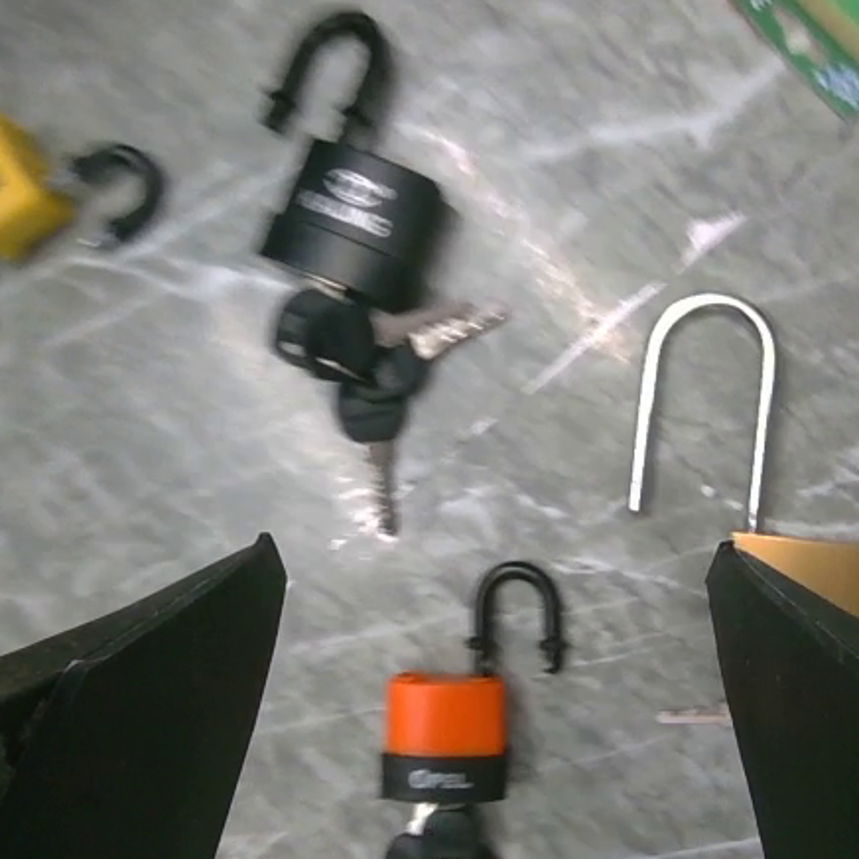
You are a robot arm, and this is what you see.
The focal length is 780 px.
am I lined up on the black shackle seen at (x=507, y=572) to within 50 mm No.
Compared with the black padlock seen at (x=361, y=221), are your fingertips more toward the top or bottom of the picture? The fingertips are closer to the bottom edge than the black padlock seen at (x=361, y=221).
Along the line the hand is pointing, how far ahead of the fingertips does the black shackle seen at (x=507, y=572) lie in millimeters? Roughly 71 mm ahead of the tips.
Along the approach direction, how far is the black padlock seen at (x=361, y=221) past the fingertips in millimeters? Around 155 mm to go.
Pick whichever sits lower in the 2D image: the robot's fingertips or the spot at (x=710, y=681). The spot at (x=710, y=681) is lower in the 2D image.
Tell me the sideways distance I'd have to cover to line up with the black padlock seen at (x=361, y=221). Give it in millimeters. I'd say 50 mm to the left.
